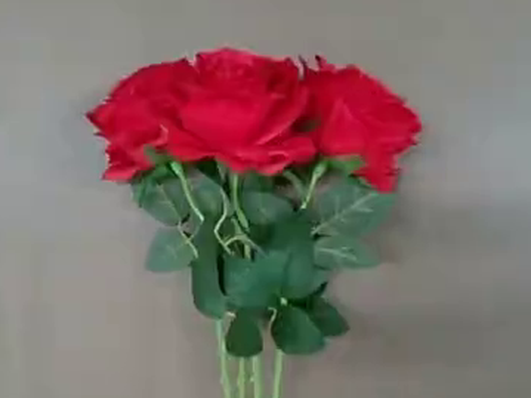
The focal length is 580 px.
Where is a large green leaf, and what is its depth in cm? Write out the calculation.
Pixel: (348, 207)
Edges: (349, 234), (352, 179)
Apparent size = √((352 - 349)² + (234 - 179)²) = 55 px
Physical size ≈ 3.8 cm
Depth = focal length · physical size / apparent size = 580 · 3.8 / 55 = 40.1 cm
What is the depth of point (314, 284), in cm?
39.0
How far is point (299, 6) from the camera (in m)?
0.404
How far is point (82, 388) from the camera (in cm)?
43.7
